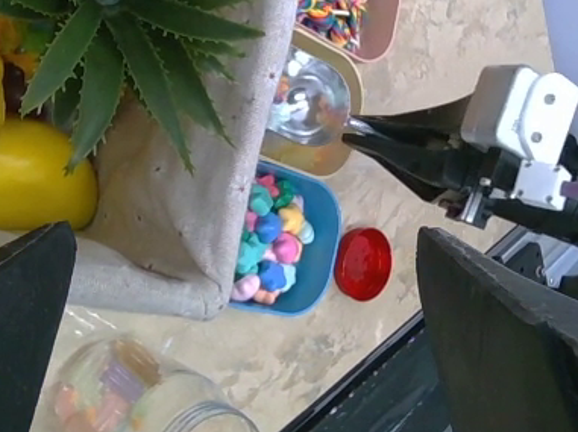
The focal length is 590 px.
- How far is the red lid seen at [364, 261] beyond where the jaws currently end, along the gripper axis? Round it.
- Roughly 8 in.
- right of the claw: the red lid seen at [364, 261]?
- Yes
